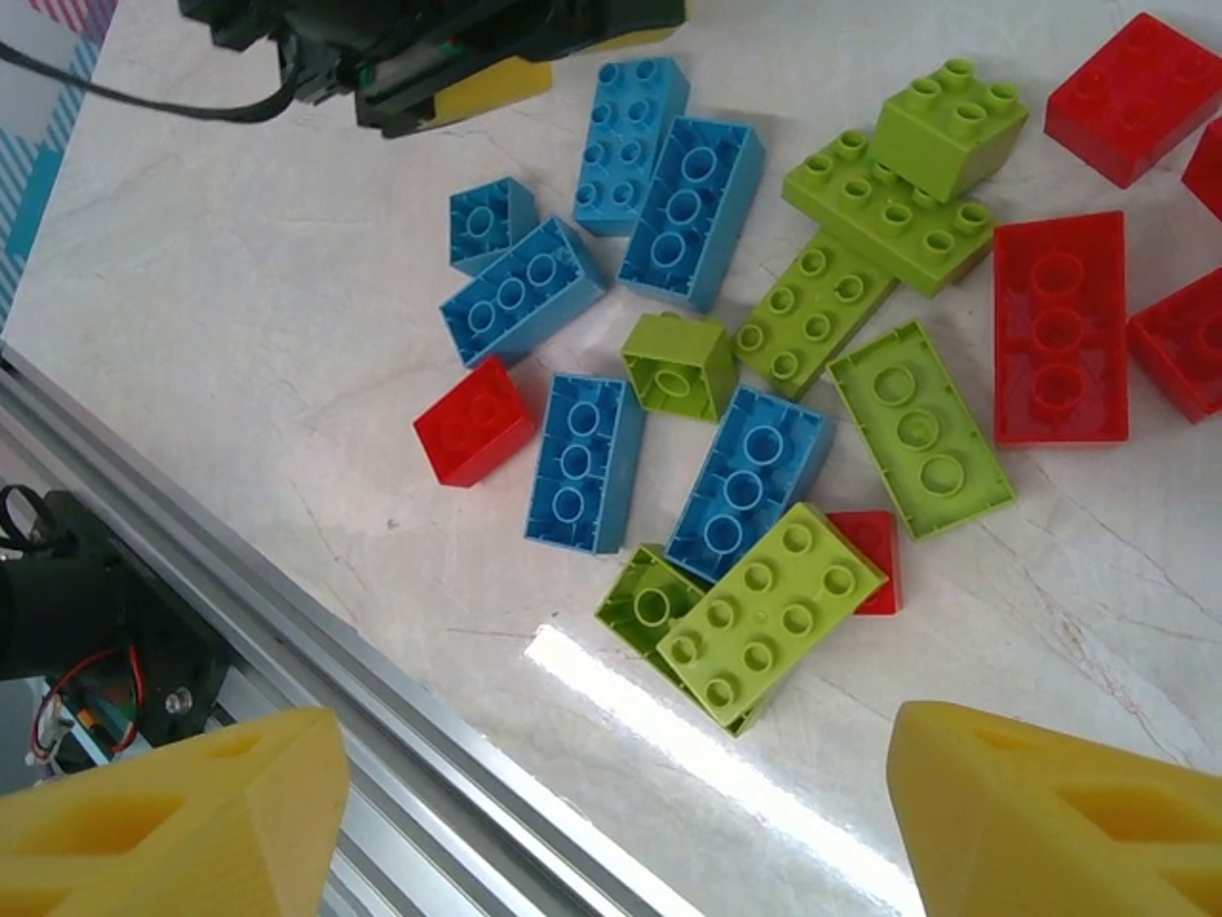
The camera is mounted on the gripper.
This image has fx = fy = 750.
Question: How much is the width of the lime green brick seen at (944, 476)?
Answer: 3.1 centimetres.

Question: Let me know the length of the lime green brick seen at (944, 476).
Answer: 6.3 centimetres.

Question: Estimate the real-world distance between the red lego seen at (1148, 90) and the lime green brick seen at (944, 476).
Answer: 12.0 centimetres.

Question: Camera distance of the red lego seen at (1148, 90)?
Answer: 20.7 centimetres.

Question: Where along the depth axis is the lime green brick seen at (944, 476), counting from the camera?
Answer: 23.0 centimetres.

